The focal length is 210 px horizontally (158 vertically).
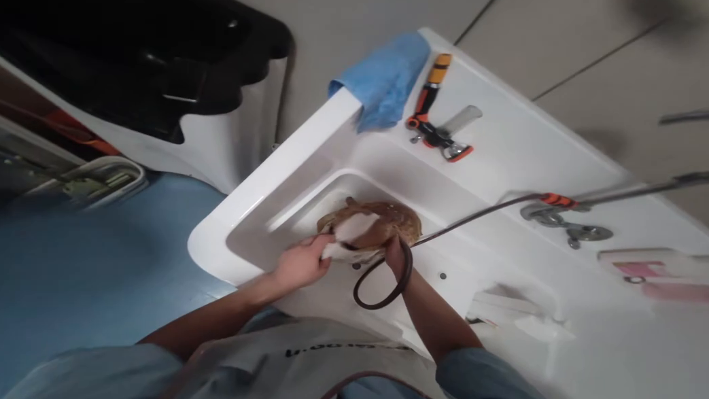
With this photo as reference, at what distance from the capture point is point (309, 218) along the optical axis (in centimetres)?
75.3

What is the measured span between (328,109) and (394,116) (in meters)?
0.17

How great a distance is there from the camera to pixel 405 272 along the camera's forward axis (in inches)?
16.62

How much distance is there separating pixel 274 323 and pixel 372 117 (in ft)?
1.73

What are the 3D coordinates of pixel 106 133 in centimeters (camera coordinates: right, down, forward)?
(-105.6, -37.3, 86.7)

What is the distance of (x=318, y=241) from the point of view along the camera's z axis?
0.35 metres

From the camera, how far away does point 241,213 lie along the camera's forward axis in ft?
1.22

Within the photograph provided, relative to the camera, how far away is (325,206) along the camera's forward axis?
79.9 centimetres

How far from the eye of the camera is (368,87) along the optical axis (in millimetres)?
408

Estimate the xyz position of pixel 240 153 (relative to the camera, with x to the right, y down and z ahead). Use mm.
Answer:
(-511, -268, 947)

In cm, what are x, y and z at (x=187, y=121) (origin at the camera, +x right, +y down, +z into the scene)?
(-49.5, -30.4, 63.0)

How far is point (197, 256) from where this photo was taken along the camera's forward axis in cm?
33.5

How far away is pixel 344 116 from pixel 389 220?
277 mm

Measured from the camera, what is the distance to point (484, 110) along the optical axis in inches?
20.97

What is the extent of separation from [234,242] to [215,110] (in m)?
0.49

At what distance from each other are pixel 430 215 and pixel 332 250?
1.745ft

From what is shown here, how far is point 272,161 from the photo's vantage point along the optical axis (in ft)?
1.28

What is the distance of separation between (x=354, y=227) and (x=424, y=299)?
22.3 cm
